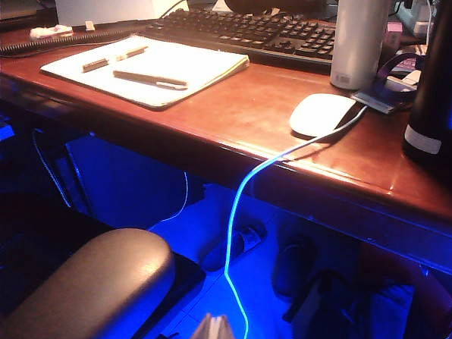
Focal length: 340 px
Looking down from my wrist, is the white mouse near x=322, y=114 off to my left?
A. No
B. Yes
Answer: A
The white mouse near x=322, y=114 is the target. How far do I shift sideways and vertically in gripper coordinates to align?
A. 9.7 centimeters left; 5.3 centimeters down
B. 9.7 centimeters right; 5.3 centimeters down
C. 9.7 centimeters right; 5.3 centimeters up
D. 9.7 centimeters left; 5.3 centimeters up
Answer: B
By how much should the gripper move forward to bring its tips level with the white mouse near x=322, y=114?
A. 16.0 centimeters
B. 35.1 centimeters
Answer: B
